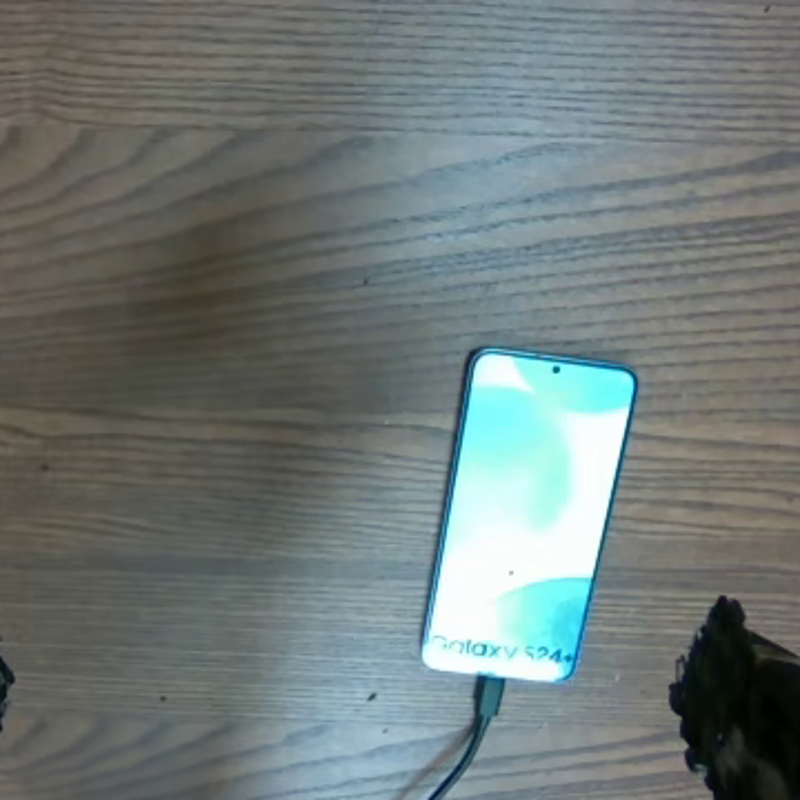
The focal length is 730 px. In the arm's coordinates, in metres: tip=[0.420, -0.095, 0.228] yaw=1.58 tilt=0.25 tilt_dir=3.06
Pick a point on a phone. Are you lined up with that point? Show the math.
Phone: at (547, 403)
Spot straight below the gripper: (340, 371)
Offset right in the picture ≈ 0.091 m
Offset up in the picture ≈ -0.012 m
Picture right, in the arm's axes = (cos(yaw), sin(yaw)) = (cos(1.58), sin(1.58)) = (-0.009, 1.000)
Picture up, in the arm's axes = (-sin(yaw), cos(yaw)) = (-1.000, -0.009)
Move = offset right * picture right + offset up * picture up = 0.091 * (-0.009, 1.000) + (-0.012) * (-1.000, -0.009) = (0.011, 0.091) m
Goal = tip + move = (0.420, -0.095) + (0.011, 0.091) = (0.431, -0.004) m
Length of the move = sqrt(0.011^2 + 0.091^2) = 0.092 m
Lined up (within 0.02 m)? 0.092 >= 0.02, so no
